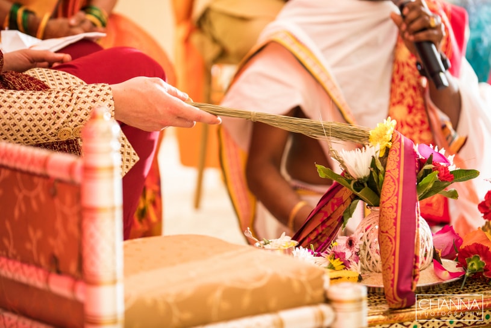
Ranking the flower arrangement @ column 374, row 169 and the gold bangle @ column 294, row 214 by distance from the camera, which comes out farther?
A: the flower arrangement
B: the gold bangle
B: the gold bangle
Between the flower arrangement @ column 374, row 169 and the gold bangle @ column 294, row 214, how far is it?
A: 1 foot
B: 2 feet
B: 2 feet
